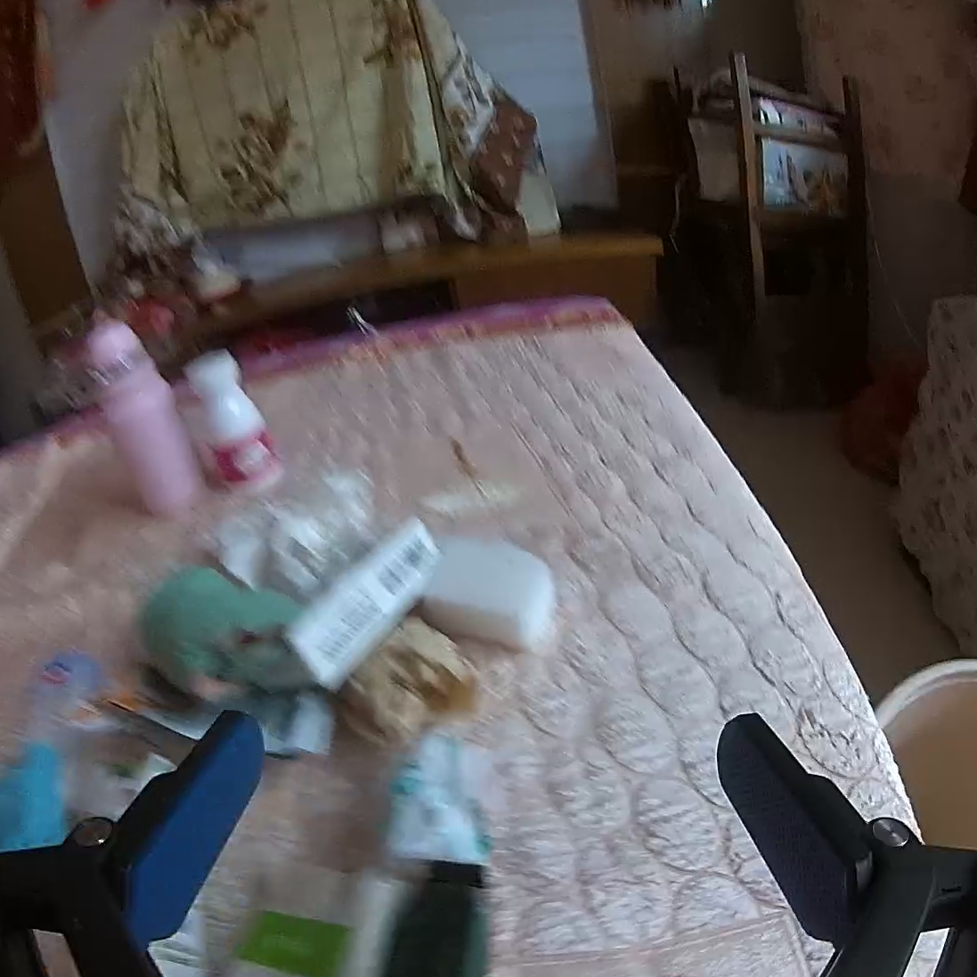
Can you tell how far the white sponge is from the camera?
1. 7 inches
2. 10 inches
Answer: 2.
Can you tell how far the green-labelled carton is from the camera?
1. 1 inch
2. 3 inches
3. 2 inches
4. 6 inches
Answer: 4.
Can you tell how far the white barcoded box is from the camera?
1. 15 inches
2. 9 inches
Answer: 2.
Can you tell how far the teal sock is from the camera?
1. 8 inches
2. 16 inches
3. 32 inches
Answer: 1.
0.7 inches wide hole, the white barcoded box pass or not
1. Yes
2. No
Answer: 2.
